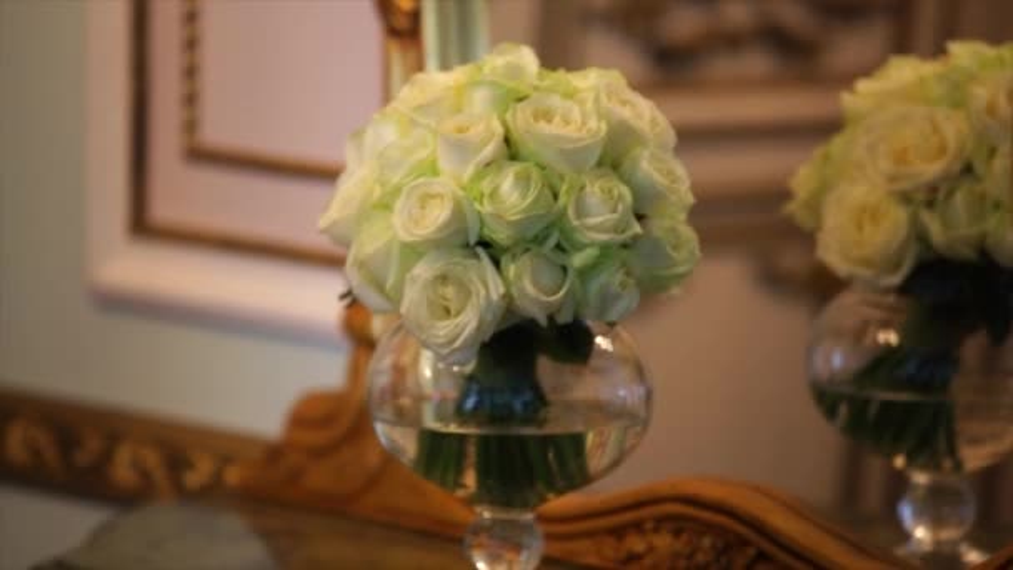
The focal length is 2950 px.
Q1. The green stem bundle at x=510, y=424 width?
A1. 9 cm

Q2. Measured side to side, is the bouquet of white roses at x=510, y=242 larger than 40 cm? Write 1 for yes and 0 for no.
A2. 0

